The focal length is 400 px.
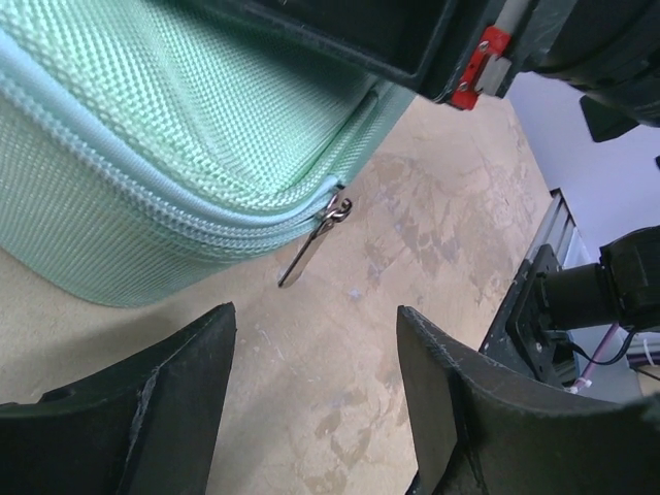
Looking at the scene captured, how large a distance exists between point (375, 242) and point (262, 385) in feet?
0.408

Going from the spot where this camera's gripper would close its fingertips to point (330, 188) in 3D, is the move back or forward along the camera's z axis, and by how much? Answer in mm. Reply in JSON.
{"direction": "back", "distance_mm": 39}

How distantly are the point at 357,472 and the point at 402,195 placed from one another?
0.626ft

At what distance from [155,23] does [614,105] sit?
0.545 ft

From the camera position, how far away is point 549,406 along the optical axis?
0.063m

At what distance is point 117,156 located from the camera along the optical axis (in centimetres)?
6.9

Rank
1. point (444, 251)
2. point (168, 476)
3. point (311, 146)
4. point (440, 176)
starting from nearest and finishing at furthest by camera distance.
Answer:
point (168, 476) < point (311, 146) < point (444, 251) < point (440, 176)

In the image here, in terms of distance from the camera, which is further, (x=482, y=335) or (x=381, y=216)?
(x=482, y=335)

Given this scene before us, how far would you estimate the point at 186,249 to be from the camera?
0.288 feet

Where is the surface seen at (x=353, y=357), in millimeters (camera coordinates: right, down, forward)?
(9, 58, 221)

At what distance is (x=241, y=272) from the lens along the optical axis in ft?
0.609

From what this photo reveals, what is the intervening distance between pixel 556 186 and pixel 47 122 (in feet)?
2.345

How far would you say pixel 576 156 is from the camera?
0.614 m

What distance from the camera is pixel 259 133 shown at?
0.323 ft

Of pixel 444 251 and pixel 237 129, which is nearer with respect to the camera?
pixel 237 129

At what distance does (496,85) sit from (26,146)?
106 mm

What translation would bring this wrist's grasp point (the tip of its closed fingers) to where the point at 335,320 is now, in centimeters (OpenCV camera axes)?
(0.8, 1.3, 7.2)

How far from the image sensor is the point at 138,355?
0.320 feet

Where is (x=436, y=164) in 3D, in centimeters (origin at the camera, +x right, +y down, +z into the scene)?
(9.1, -7.8, 36.4)

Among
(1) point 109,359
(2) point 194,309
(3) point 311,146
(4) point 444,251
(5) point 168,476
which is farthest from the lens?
(4) point 444,251

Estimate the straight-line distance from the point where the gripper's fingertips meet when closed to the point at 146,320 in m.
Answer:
0.063

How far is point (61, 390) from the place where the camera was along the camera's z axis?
77 millimetres

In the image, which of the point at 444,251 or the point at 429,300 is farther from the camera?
the point at 444,251

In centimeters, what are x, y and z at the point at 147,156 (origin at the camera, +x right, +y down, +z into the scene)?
(-3.4, -1.7, 7.1)

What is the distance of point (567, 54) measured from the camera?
0.126m

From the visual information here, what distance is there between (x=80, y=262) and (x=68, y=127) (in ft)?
0.173

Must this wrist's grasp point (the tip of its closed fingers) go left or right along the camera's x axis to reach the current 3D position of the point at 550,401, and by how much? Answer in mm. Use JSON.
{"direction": "right", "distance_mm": 44}
